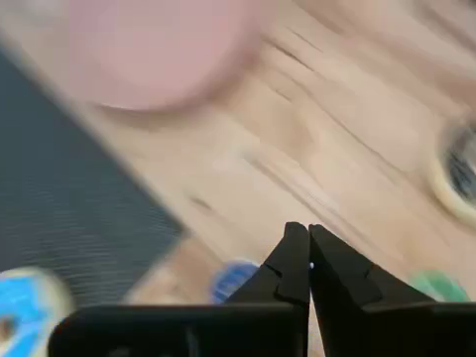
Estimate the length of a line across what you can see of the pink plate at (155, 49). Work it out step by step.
True size ≈ 16.9 cm
Opposite edges: (68, 54), (244, 54)
Size in pixels = 244 - 68 = 176 px
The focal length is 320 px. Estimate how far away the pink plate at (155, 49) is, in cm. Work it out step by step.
Distance from the camera = focal length * true size / size in pixels = 320 * 16.9 / 176 = 30.7 cm
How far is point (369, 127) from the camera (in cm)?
26.8
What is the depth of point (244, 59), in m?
0.296
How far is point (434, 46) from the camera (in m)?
0.279
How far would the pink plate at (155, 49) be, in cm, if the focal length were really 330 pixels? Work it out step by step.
Distance from the camera = focal length * true size / size in pixels = 330 * 16.9 / 176 = 31.7 cm
